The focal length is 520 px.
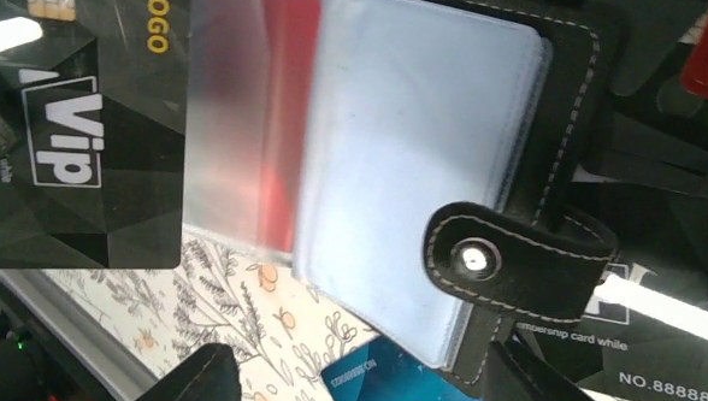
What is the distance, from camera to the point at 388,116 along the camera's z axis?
0.438ft

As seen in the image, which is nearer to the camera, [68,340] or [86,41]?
[86,41]

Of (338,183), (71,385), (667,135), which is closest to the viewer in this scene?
(667,135)

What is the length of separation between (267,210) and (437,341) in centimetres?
6.8

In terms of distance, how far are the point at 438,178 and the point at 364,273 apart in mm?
41

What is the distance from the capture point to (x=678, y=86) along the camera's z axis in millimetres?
98

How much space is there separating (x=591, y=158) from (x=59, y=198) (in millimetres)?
126

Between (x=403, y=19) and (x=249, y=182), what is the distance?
0.242ft

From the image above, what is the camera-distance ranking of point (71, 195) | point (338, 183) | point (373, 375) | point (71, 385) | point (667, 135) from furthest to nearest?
1. point (71, 385)
2. point (373, 375)
3. point (338, 183)
4. point (71, 195)
5. point (667, 135)

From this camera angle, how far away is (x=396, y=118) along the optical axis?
13.2 centimetres

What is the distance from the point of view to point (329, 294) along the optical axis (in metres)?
0.168

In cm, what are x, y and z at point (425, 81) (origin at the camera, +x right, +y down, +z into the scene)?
(1.7, -2.9, 12.4)

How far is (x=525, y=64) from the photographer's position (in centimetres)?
10.7

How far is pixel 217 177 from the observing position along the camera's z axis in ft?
0.561

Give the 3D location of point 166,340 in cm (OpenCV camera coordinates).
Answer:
(-9.9, 7.4, 27.6)

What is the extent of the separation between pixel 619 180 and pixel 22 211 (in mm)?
140

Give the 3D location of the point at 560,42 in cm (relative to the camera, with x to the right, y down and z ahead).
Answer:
(4.2, -3.2, 10.5)

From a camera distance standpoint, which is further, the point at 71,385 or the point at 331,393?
the point at 71,385

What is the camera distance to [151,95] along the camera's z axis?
0.117m

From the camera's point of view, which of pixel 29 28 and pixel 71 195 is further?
pixel 71 195

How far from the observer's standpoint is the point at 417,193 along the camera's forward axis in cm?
13.4

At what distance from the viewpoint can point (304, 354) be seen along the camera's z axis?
202mm

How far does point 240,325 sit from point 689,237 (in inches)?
6.89
